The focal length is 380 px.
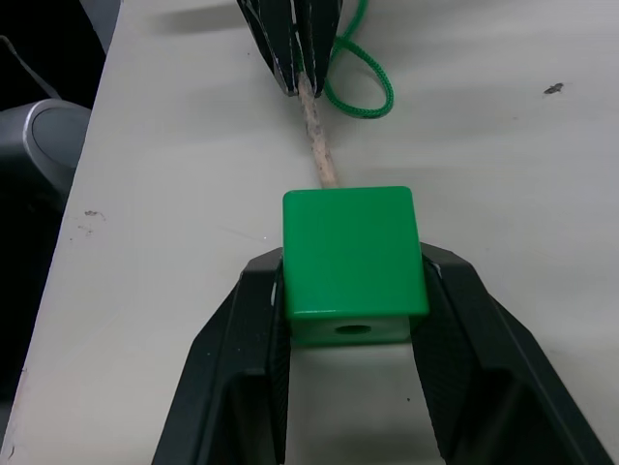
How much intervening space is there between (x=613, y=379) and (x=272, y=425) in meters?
0.077

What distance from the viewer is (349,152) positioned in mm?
116

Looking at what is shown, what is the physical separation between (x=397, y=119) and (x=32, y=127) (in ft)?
0.901

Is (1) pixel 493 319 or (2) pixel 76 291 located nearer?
(1) pixel 493 319

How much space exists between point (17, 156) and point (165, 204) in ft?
0.740

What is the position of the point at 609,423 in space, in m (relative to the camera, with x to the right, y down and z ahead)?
(0.065, 0.042, 0.080)

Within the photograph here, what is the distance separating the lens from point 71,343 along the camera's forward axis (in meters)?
0.098

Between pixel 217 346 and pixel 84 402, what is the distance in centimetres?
5.3

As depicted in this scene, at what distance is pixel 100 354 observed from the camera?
0.096 meters

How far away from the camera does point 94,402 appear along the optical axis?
90mm

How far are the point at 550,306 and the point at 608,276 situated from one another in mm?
18

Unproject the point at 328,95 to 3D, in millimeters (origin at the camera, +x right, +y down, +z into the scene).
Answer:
(7, -44, 126)

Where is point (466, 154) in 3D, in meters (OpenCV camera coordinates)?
(0.048, -0.022, 0.114)

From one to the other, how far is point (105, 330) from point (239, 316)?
0.178 feet

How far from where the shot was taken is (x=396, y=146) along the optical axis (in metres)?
0.116

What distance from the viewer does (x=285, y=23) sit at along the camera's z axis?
0.095m

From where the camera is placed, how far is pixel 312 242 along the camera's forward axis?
7.8 cm

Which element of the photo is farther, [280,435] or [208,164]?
[208,164]

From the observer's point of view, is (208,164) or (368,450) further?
(208,164)

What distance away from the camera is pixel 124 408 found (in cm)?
8.9

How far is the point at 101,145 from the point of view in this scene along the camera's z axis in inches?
5.09
